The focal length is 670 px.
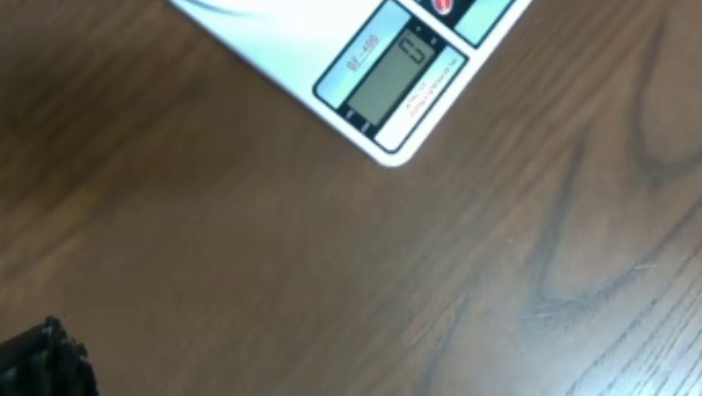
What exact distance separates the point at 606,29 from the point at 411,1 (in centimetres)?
11.5

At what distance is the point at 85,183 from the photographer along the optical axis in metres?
0.371

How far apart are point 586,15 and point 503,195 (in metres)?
0.116

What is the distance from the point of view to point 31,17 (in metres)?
0.380

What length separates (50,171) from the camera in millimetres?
372

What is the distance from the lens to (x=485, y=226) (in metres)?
0.358

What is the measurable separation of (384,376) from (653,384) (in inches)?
5.57

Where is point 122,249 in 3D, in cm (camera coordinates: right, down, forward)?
(-12.0, 2.6, 36.7)

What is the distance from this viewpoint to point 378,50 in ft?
1.141

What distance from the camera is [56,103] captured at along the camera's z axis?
1.232 ft

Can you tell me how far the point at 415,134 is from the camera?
34.8cm

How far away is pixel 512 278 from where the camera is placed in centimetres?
35.6

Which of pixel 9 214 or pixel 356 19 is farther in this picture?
pixel 9 214

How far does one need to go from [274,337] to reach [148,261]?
0.077m

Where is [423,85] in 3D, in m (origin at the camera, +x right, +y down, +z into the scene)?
(0.039, -0.060, 0.349)

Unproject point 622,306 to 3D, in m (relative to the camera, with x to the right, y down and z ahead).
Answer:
(0.146, 0.058, 0.352)

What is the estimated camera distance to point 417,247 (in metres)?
0.359

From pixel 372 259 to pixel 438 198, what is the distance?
4.8 centimetres

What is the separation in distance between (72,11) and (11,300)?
0.160 m
